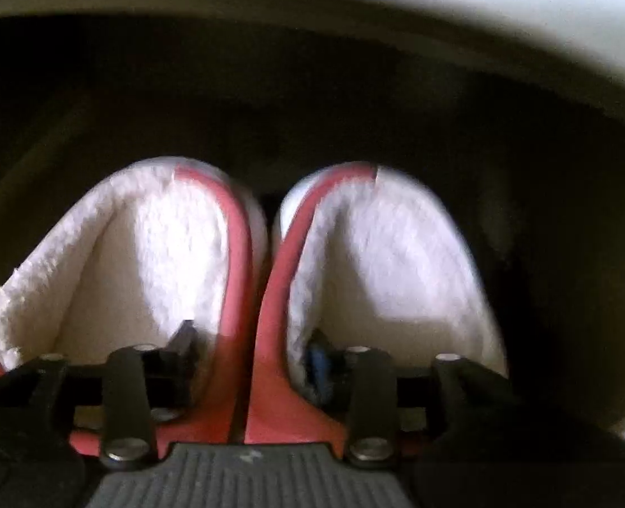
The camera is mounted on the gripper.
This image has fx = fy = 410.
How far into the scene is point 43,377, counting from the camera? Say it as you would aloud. seven centimetres
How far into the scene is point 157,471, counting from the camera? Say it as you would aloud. five centimetres
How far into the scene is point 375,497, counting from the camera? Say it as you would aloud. five centimetres
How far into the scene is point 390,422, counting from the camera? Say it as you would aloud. seven centimetres
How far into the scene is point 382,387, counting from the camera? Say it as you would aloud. eight centimetres
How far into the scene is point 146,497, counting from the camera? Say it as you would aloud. five centimetres
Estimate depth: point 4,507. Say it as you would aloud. four centimetres
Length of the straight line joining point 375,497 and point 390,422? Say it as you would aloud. two centimetres
